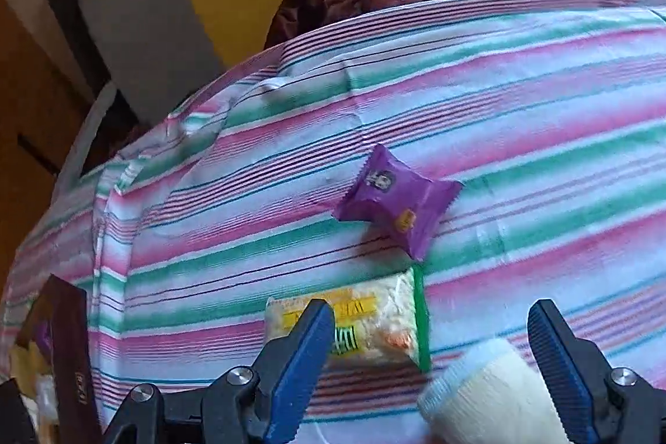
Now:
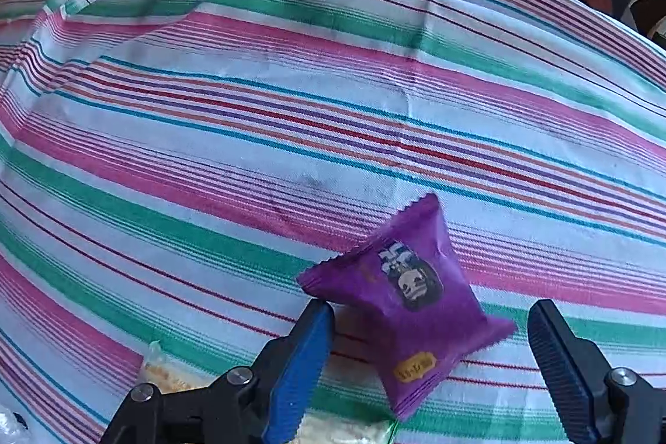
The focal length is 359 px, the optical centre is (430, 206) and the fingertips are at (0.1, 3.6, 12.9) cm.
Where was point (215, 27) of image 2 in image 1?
[236, 140]
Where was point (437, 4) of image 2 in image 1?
[349, 59]
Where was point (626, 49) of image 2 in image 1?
[483, 6]
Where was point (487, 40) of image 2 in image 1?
[388, 61]
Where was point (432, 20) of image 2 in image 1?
[351, 69]
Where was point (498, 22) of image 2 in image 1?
[389, 47]
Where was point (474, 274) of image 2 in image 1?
[432, 175]
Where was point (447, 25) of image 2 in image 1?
[361, 67]
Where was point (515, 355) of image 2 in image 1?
[476, 203]
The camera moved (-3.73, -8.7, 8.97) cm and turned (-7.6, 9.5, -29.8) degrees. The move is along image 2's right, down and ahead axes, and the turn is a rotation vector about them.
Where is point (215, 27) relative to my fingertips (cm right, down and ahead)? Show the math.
In image 1: (236, 140)
Lens distortion: too large to triangulate
Estimated depth ≈ 15.9 cm
Right of the camera ≈ -12.3 cm
Down from the camera ≈ -10.2 cm
From the fingertips = (right, down, depth) - fingertips = (-12.3, -10.2, 15.9) - (0.1, 3.6, 12.9) = (-12.4, -13.8, 3.0) cm
Between the fingers? no
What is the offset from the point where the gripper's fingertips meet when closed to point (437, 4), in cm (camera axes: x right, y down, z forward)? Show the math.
In image 1: (349, 59)
Lens distortion: large, but it has little effect on this depth
With the camera's turn undone = (349, 59) rotated by (7.6, -9.5, 29.8) degrees = (386, -45)
Disparity in x = 386 - 437 = -51 px
Pixels from centre = 386 - 430 = -44 px
Depth = (focal length * move right - pixels from centre * move ahead) / disparity = (359 * (-3.73) - (-44) * 8.97) / (-51) = (-1339.07 - (-394.68)) / (-51) = -944.39 / (-51) = 18.5 cm
Right of the camera ≈ 0.4 cm
Down from the camera ≈ -11.7 cm
From the fingertips = (right, down, depth) - fingertips = (0.4, -11.7, 18.5) - (0.1, 3.6, 12.9) = (0.3, -15.3, 5.6) cm
Between the fingers? no
